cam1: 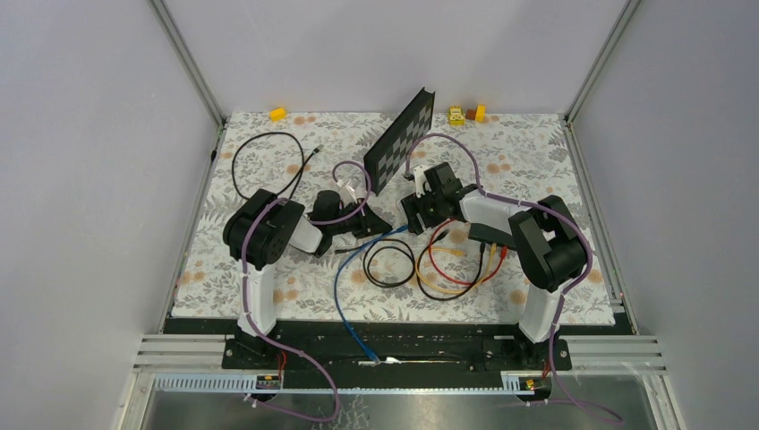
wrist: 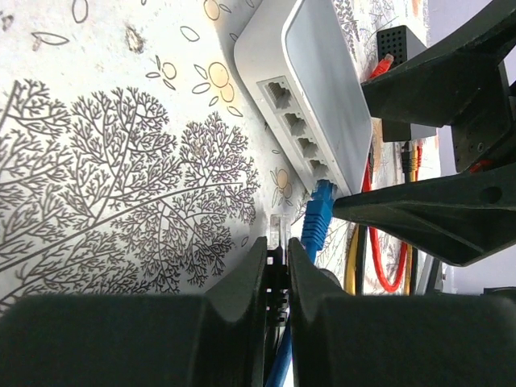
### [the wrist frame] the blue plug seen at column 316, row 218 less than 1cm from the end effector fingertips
no

